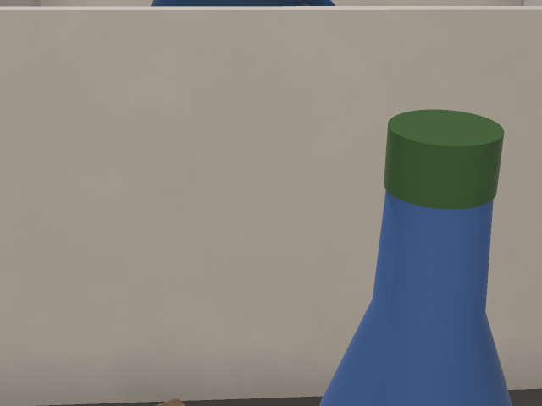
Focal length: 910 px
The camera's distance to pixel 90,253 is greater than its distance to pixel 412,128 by 9.2 inches.
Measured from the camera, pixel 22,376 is 19.5 inches away.
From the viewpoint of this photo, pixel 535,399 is 20.3 inches away.
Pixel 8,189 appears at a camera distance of 17.8 inches.
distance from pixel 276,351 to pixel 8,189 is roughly 6.6 inches
